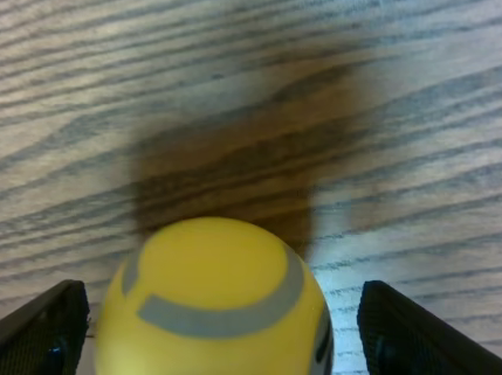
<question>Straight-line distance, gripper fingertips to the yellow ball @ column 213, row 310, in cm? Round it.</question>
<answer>About 2 cm straight-line.</answer>
